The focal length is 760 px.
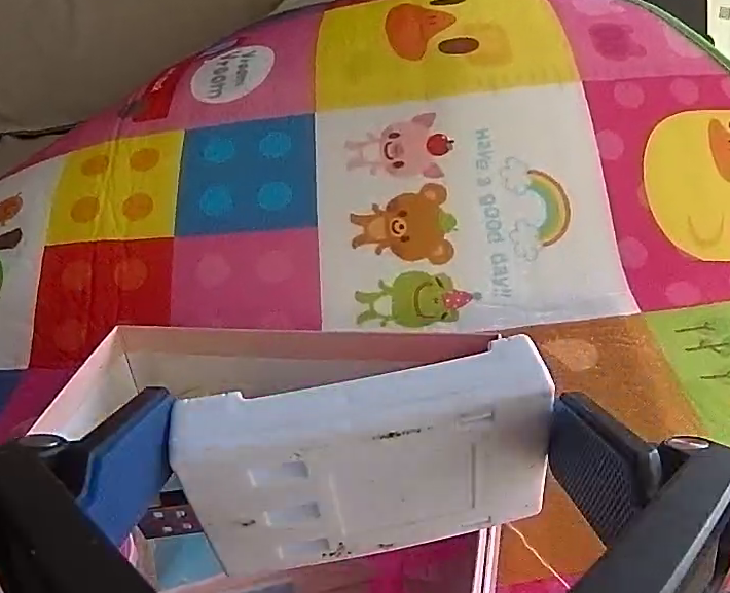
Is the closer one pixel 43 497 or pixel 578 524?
pixel 43 497

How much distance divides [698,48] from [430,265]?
11.26 inches

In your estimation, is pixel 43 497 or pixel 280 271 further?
pixel 280 271

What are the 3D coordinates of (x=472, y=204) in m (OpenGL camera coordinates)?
(0.072, 0.061, -0.508)

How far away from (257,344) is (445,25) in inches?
13.77

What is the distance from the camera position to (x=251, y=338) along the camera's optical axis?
14.24 inches

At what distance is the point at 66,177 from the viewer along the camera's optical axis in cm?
54.4

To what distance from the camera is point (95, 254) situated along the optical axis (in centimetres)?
50.7

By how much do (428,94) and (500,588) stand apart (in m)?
0.367

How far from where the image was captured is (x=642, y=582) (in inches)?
2.55

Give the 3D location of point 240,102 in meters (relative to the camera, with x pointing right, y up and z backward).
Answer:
(-0.095, 0.147, -0.566)

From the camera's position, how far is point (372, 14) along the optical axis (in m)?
0.623

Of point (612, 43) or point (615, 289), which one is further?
point (612, 43)

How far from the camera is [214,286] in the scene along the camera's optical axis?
19.51 inches

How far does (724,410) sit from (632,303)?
0.111 m

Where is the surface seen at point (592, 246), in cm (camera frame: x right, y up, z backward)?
(15.1, 3.2, -49.4)

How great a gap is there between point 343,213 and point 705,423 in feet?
0.887

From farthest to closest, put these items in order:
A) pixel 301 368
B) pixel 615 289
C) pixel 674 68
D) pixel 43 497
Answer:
pixel 674 68 > pixel 615 289 > pixel 301 368 > pixel 43 497

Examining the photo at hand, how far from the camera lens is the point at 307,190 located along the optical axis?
1.708ft

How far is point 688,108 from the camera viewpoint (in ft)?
1.702

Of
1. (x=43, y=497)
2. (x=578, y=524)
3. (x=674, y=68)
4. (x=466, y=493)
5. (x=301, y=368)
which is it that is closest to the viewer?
(x=43, y=497)

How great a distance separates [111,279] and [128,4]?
0.831 meters

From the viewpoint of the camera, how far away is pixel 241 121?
0.554m
